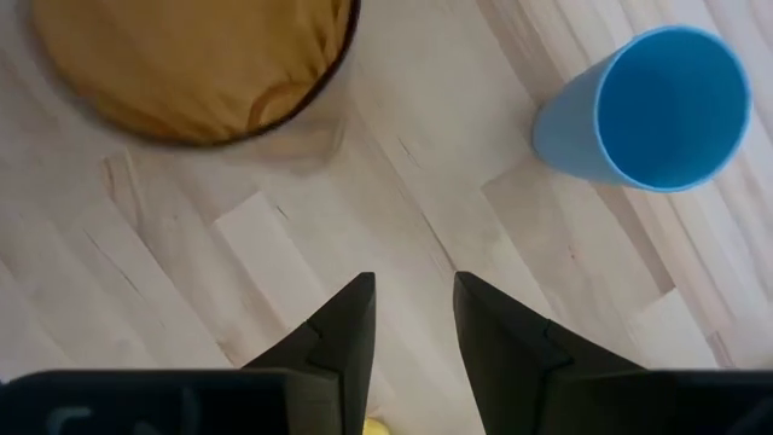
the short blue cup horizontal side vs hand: right
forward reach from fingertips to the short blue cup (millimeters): 163
